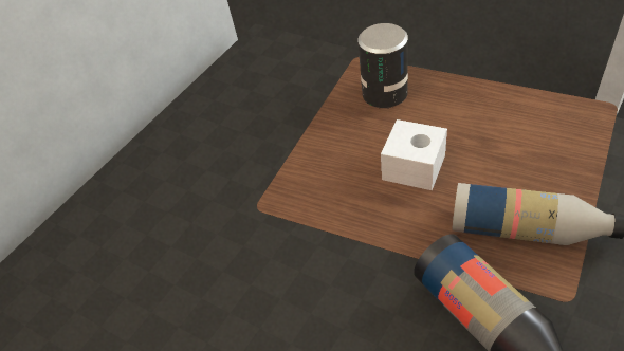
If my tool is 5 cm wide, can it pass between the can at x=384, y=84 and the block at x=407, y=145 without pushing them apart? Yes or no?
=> Yes.
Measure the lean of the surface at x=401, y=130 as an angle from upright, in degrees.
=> 90 deg.
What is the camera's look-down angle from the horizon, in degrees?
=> 46 deg.
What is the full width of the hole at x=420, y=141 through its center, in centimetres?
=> 3 cm.
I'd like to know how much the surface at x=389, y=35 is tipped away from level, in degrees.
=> 0 deg.
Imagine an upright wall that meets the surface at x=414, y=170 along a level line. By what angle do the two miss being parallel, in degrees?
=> 0 deg.
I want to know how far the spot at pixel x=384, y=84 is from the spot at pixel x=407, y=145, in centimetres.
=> 14 cm.
